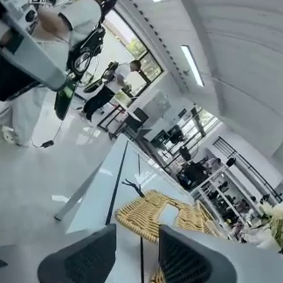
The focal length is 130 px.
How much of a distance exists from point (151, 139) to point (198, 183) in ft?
8.755

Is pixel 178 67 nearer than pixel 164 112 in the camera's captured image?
Yes

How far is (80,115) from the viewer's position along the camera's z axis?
9.336ft

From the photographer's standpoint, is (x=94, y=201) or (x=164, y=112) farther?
(x=164, y=112)

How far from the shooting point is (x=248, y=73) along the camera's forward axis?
6.500ft

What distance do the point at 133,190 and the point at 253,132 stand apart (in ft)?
13.896

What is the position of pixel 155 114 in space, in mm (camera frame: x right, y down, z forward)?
(490, -1000, 4773)

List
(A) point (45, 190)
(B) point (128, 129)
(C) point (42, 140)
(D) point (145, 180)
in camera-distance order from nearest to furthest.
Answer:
(D) point (145, 180) → (A) point (45, 190) → (C) point (42, 140) → (B) point (128, 129)

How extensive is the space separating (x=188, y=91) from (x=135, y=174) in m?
5.288

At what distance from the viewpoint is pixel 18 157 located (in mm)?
948

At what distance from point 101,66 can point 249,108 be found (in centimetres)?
417.4

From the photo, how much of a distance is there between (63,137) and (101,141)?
3.091 feet

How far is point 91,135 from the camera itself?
248.9cm

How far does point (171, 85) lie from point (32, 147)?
4.611 meters

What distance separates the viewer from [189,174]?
3.676m

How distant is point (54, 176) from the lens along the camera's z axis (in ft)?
3.770

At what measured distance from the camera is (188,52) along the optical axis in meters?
2.491

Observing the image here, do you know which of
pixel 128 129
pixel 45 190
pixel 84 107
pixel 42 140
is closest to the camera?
pixel 45 190

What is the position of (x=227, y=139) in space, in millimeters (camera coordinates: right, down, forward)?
(3724, -175, 5207)

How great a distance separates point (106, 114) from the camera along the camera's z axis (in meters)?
3.997

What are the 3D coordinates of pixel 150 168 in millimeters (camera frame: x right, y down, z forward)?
(45, 127, 621)

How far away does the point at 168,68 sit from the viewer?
4229 millimetres

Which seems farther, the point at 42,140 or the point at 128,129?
the point at 128,129
